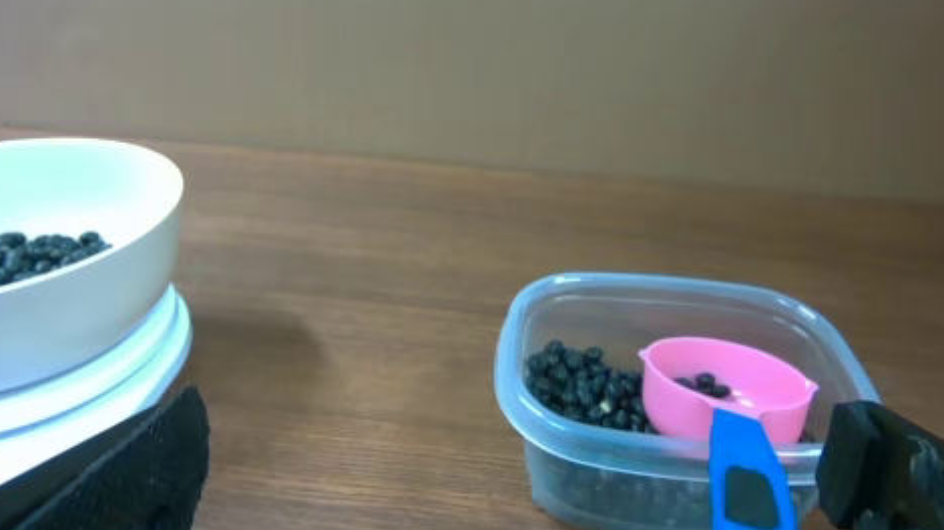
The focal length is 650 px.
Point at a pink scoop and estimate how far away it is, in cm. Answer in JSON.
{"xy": [762, 390], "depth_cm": 31.4}
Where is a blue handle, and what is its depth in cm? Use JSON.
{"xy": [754, 512], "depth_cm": 19.3}
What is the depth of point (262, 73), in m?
0.610
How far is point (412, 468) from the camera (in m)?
0.310
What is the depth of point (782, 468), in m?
0.215
